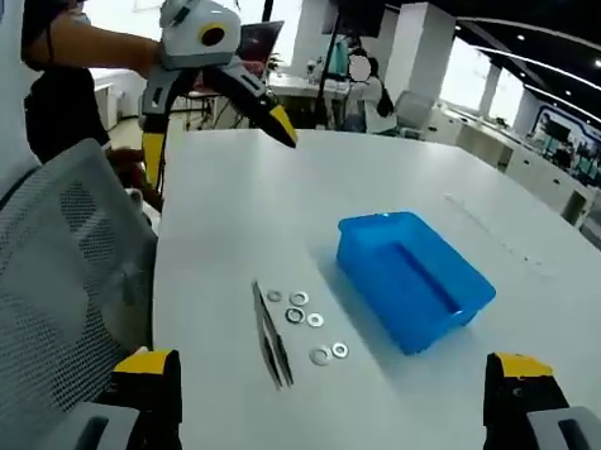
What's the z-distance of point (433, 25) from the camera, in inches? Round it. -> 117
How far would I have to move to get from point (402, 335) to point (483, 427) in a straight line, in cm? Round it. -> 13
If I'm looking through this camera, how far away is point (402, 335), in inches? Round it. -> 9
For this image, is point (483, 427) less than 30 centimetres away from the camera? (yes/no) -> yes
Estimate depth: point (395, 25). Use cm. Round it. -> 354
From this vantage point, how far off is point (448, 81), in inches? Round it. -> 157
